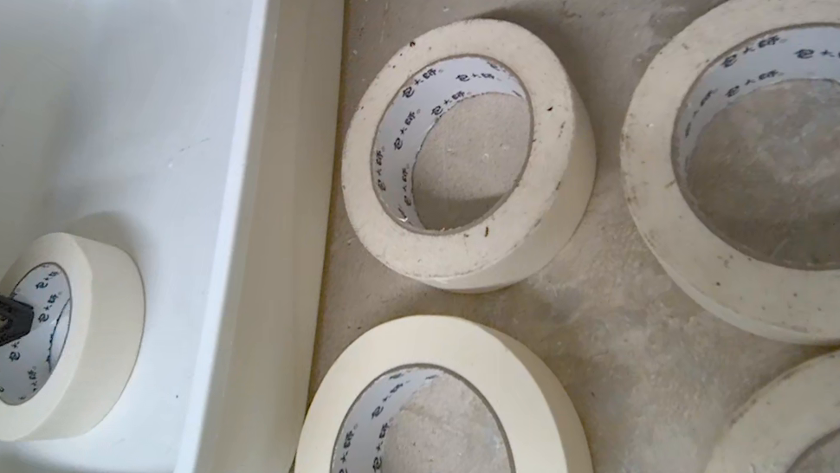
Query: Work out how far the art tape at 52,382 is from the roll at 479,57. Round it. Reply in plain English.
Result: The straight-line distance between the art tape at 52,382 and the roll at 479,57 is 30 cm.
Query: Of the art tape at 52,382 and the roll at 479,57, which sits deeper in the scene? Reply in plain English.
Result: Measured from the camera, the farther of the art tape at 52,382 and the roll at 479,57 is the art tape.
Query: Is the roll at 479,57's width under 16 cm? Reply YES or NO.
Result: YES
